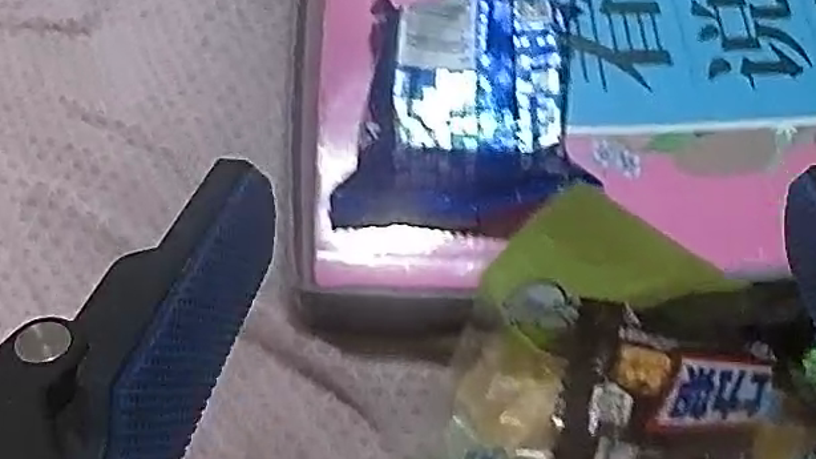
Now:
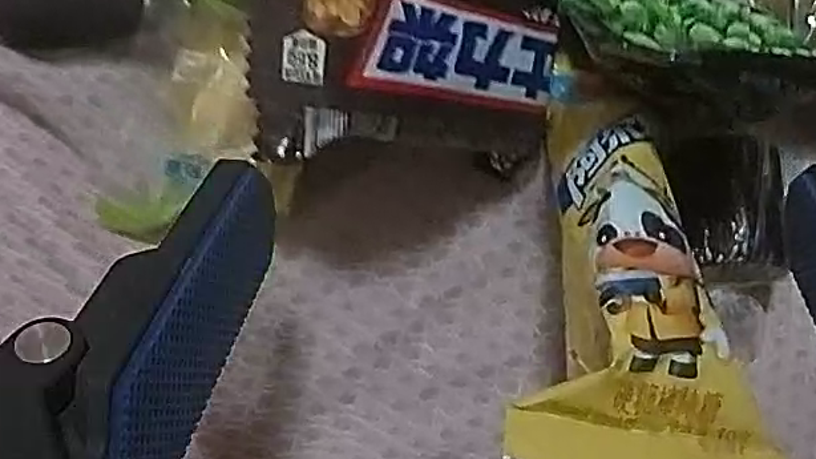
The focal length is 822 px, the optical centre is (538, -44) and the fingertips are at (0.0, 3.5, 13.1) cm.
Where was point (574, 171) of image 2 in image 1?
out of view
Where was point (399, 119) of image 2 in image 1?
[668, 444]
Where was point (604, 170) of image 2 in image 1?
out of view
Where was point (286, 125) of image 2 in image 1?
[579, 441]
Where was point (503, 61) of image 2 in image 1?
[738, 395]
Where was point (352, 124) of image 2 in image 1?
[641, 453]
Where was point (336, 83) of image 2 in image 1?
[636, 427]
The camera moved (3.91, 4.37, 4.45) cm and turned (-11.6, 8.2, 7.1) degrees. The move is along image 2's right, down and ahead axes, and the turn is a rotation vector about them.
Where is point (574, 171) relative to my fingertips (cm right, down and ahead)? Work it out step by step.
In image 1: out of view, so can't triangulate
Depth by eye ≈ 14.0 cm
Right of the camera = (x - centre x) * depth / focal length = (574 - 538) * 14.0 / 822 = 0.6 cm
Down from the camera = (y - centre y) * depth / focal length = (171 - (-44)) * 14.0 / 822 = 3.7 cm
Offset = (right, down, depth) - fingertips = (0.6, 3.7, 14.0) - (0.0, 3.5, 13.1) = (0.6, 0.2, 0.9) cm
Is that point where the fingertips would close? maybe
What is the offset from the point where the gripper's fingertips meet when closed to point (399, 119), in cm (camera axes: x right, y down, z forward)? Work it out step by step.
In image 1: (668, 444)
Lens distortion: too large to triangulate
Depth by eye ≈ 13.2 cm
Right of the camera = (x - centre x) * depth / focal length = (399 - 538) * 13.2 / 822 = -2.2 cm
Down from the camera = (y - centre y) * depth / focal length = (119 - (-44)) * 13.2 / 822 = 2.6 cm
Offset = (right, down, depth) - fingertips = (-2.2, 2.6, 13.2) - (0.0, 3.5, 13.1) = (-2.2, -0.9, 0.1) cm
Is that point where the fingertips would close? maybe
